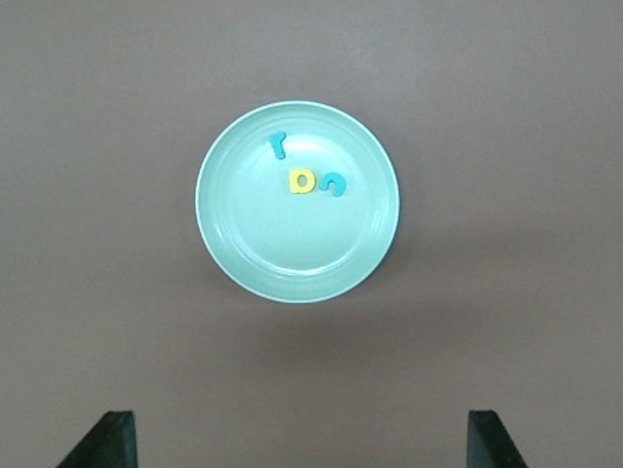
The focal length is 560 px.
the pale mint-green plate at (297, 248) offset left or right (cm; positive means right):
-3
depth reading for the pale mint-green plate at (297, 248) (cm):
57
